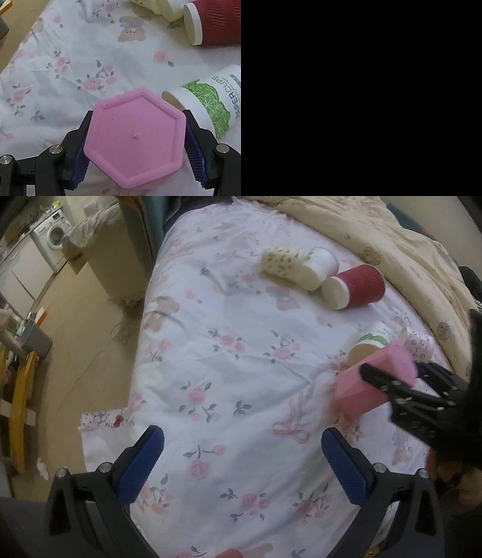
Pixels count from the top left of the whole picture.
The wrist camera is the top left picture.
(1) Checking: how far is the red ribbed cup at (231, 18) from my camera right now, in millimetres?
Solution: 176mm
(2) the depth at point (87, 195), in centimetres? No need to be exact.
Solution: 18cm
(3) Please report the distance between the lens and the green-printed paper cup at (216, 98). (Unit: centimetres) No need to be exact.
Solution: 13cm
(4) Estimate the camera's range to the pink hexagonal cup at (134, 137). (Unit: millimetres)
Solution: 85mm
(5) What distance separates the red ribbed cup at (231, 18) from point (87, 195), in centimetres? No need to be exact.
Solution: 27cm
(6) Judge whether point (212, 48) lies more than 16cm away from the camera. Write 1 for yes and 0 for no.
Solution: 1
